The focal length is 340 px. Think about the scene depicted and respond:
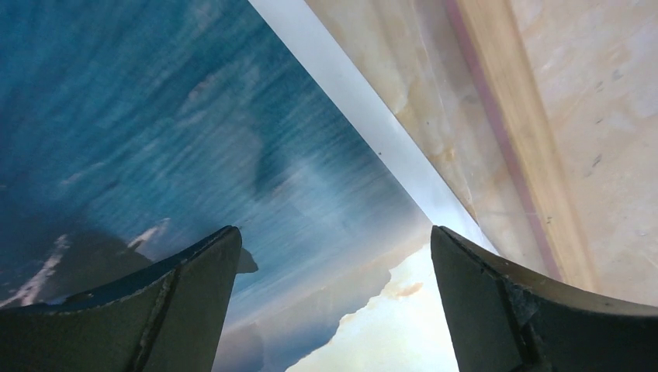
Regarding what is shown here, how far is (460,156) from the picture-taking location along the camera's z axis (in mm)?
156

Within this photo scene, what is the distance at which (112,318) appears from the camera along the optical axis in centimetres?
6.4

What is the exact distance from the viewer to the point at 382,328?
20.8 centimetres

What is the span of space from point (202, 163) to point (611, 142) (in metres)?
0.190

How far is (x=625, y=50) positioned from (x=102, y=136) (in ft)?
0.756

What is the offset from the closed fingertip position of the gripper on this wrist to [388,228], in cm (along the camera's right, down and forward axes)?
(2.8, 0.3, 2.5)

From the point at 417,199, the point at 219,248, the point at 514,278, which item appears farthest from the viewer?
the point at 417,199

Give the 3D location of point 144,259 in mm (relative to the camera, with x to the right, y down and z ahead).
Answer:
(-109, 42, 191)

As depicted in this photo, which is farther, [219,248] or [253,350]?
[253,350]

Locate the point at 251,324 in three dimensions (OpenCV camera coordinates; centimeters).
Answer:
(-5.3, 8.8, 21.2)

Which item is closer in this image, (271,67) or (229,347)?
(271,67)

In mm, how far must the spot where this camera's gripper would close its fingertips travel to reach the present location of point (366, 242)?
36

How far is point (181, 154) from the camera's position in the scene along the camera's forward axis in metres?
0.160

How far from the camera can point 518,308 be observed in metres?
0.075

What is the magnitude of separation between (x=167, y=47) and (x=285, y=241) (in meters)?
0.106

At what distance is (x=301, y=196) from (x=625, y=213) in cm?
16.3

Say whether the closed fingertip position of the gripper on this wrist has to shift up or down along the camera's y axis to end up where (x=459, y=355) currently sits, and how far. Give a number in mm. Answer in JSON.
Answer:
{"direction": "down", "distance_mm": 38}

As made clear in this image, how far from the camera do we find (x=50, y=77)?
14.6cm

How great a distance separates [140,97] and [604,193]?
22.3 cm

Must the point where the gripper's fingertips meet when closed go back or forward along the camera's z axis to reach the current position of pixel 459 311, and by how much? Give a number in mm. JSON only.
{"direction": "back", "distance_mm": 38}

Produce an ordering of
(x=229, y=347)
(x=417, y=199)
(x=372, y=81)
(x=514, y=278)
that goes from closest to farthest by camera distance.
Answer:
(x=514, y=278), (x=372, y=81), (x=417, y=199), (x=229, y=347)

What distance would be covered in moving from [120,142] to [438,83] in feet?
0.487

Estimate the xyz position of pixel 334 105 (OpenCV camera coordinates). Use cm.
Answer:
(0.0, -3.5, 14.6)

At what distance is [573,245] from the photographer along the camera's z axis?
0.175m

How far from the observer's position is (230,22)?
13.3cm

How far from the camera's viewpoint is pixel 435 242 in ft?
0.458

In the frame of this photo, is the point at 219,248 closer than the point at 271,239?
Yes
